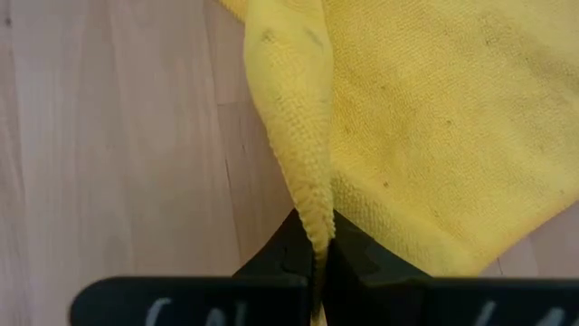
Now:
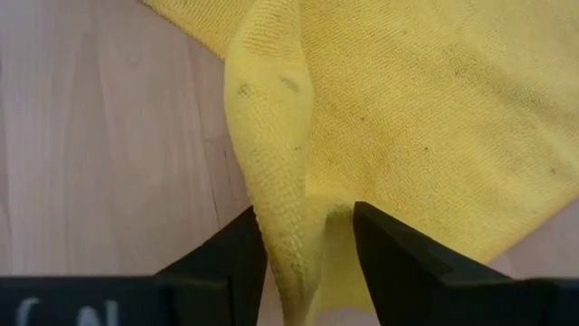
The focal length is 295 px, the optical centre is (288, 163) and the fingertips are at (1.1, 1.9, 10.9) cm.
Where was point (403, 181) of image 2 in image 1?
[422, 155]
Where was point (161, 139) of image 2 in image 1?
[174, 103]
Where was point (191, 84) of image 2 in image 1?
[205, 46]
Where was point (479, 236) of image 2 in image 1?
[501, 215]
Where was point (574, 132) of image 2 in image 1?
out of view
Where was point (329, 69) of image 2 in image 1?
[351, 33]
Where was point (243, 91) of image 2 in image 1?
[267, 37]
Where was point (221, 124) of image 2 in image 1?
[235, 90]
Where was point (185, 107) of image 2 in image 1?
[198, 70]
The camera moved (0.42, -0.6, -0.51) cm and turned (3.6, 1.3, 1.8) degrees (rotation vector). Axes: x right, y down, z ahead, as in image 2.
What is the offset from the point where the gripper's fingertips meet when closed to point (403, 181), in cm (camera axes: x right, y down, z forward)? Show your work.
Match in image 1: (422, 155)
Lens distortion: small
Corrected for the turn = (422, 155) rotated by (-3.6, -1.3, -1.8) degrees = (414, 169)
Disparity in y = 169 − 181 = -12 px
Pixels from centre = 169 − 163 = 6 px
Depth = (focal length × move down − pixels from centre × move ahead) ÷ disparity = (295 × (-0.6) − 6 × (-0.51)) ÷ (-12) = (-177 − (-3.06)) ÷ (-12) = -173.94 ÷ (-12) = 14.5 cm
Right of the camera = (x − centre x) × depth ÷ focal length = (403 − 288) × 14.5 ÷ 295 = 5.7 cm
Down from the camera = (y − centre y) × depth ÷ focal length = (181 − 163) × 14.5 ÷ 295 = 0.9 cm
Offset = (right, down, depth) − fingertips = (5.7, 0.9, 14.5) − (1.1, 1.9, 10.9) = (4.6, -1.0, 3.6) cm
Between the fingers? no
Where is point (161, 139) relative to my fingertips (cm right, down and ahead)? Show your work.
Match in image 1: (174, 103)
Lens distortion: small
Corrected for the turn = (174, 103) rotated by (-3.6, -1.3, -1.8) degrees = (166, 125)
Disparity in y = 125 − 139 = -14 px
Pixels from centre = 125 − 163 = -38 px
Depth = (focal length × move down − pixels from centre × move ahead) ÷ disparity = (295 × (-0.6) − (-38) × (-0.51)) ÷ (-14) = (-177 − 19.38) ÷ (-14) = -196.38 ÷ (-14) = 14.0 cm
Right of the camera = (x − centre x) × depth ÷ focal length = (161 − 288) × 14.0 ÷ 295 = -6.0 cm
Down from the camera = (y − centre y) × depth ÷ focal length = (139 − 163) × 14.0 ÷ 295 = -1.1 cm
Offset = (right, down, depth) − fingertips = (-6.0, -1.1, 14.0) − (1.1, 1.9, 10.9) = (-7.1, -3.0, 3.1) cm
Between the fingers? no
